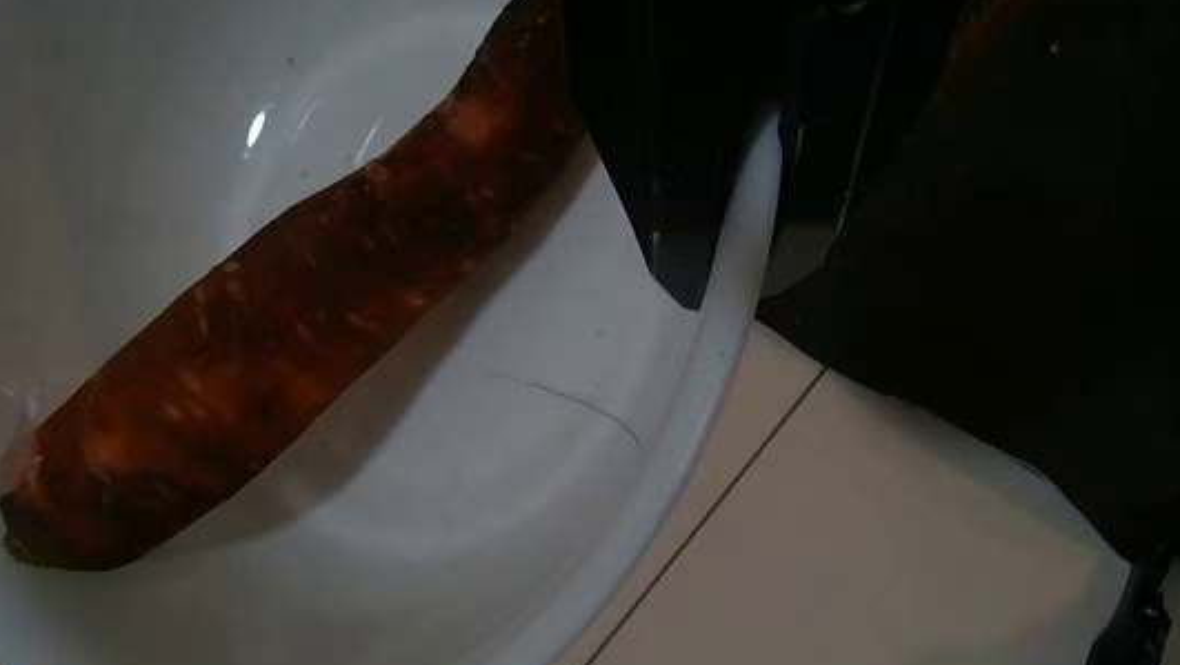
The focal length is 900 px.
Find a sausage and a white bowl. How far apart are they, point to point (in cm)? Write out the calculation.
Sausage: at (216, 388), depth ≈ 12.4 cm
White bowl: at (192, 27), depth ≈ 14.9 cm
Offset across the image ≈ 6.2 cm
Depth offset = 14.9 − 12.4 = 2.5 cm
Straight-line distance = √(offset across the image² + depth offset²) = √(6.2² + 2.5²) = 6.7 cm
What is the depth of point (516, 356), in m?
0.139
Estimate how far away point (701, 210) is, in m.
0.076
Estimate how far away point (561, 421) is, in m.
0.127
